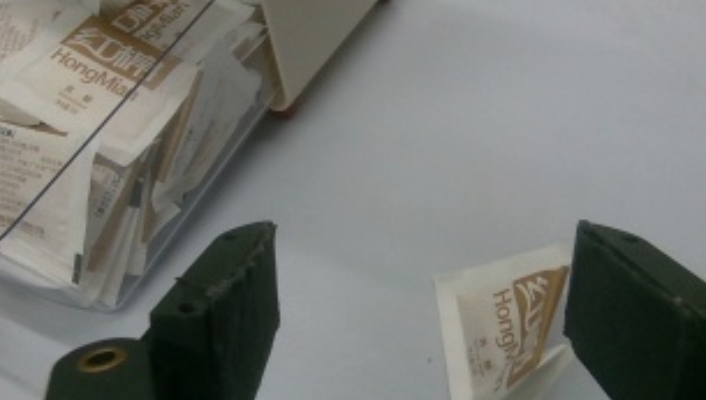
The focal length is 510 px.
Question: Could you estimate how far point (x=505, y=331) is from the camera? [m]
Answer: 0.156 m

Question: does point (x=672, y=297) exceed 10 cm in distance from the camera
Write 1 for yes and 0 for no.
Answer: 0

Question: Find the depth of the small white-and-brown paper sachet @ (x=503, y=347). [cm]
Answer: 15.3 cm

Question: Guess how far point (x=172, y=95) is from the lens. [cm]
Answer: 18.8 cm

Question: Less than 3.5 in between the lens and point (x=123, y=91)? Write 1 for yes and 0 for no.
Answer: 0

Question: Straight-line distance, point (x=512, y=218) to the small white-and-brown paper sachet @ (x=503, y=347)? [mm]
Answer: 64 mm

